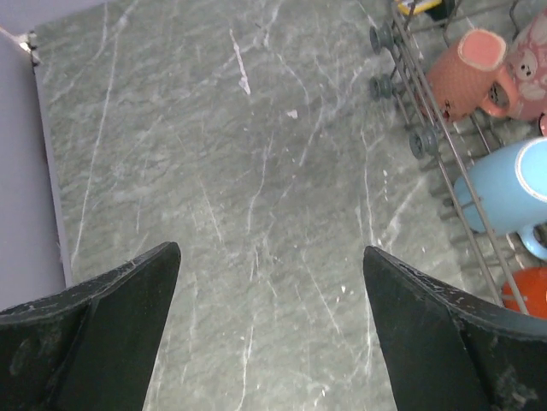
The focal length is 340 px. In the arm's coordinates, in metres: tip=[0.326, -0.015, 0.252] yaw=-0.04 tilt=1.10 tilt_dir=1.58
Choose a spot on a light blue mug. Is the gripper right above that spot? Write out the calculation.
Light blue mug: at (509, 177)
Going straight down, the gripper lands at: (296, 272)
Error right in the picture ≈ 0.185 m
Error up in the picture ≈ 0.073 m
Picture right, in the arm's axes = (cos(yaw), sin(yaw)) = (cos(-0.04), sin(-0.04)) = (0.999, -0.040)
Picture up, in the arm's axes = (-sin(yaw), cos(yaw)) = (0.040, 0.999)
Move = error right × picture right + error up × picture up = 0.185 × (0.999, -0.040) + 0.073 × (0.040, 0.999) = (0.188, 0.066) m
New position = tip + move = (0.326, -0.015) + (0.188, 0.066) = (0.514, 0.051) m
Distance to move = √(0.188² + 0.066²) = 0.199 m
Lined up (within 0.02 m)? 0.199 ≥ 0.02, so no
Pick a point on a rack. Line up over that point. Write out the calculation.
Rack: at (432, 139)
Going straight down, the gripper lands at: (296, 272)
Error right in the picture ≈ 0.132 m
Error up in the picture ≈ 0.119 m
Picture right, in the arm's axes = (cos(yaw), sin(yaw)) = (cos(-0.04), sin(-0.04)) = (0.999, -0.040)
Picture up, in the arm's axes = (-sin(yaw), cos(yaw)) = (0.040, 0.999)
Move = error right × picture right + error up × picture up = 0.132 × (0.999, -0.040) + 0.119 × (0.040, 0.999) = (0.137, 0.114) m
New position = tip + move = (0.326, -0.015) + (0.137, 0.114) = (0.463, 0.099) m
Distance to move = √(0.137² + 0.114²) = 0.178 m
Lined up before moving (within 0.02 m)? 0.178 ≥ 0.02, so no
